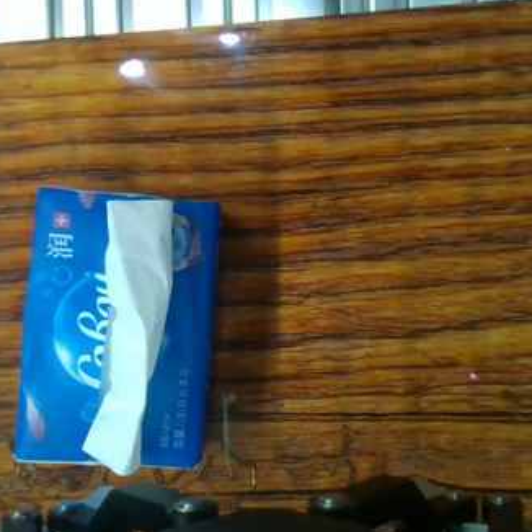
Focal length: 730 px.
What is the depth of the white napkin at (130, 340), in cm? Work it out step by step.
Physical span ≈ 13.2 cm
Opposite edges: (117, 472), (144, 199)
Span in pixels = √((144 - 117)² + (472 - 199)²) = 274 px
Depth = focal length · physical span / span in pixels = 730 · 13.2 / 274 = 35.2 cm
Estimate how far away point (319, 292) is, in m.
0.421
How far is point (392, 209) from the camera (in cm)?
42.2
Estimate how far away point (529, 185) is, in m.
0.423
